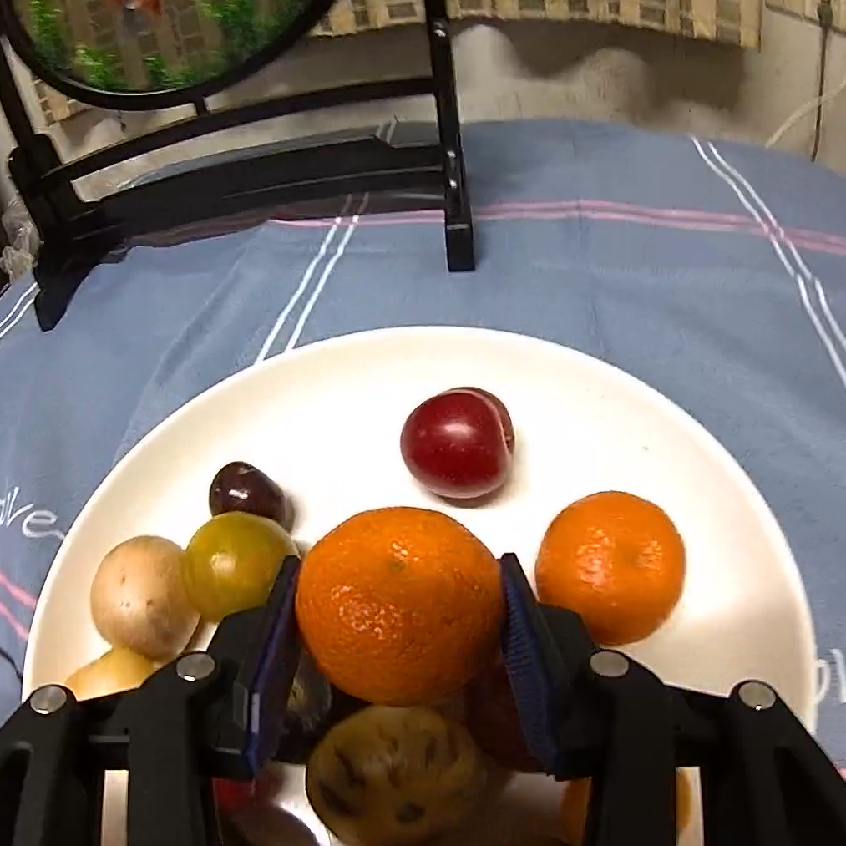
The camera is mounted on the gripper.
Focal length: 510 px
depth from camera, the white plate located at (319, 415) vs the orange fruit located at (398, 603): farther
Toward the white plate located at (319, 415), the orange fruit located at (398, 603) must move in the image in this vertical direction: up.
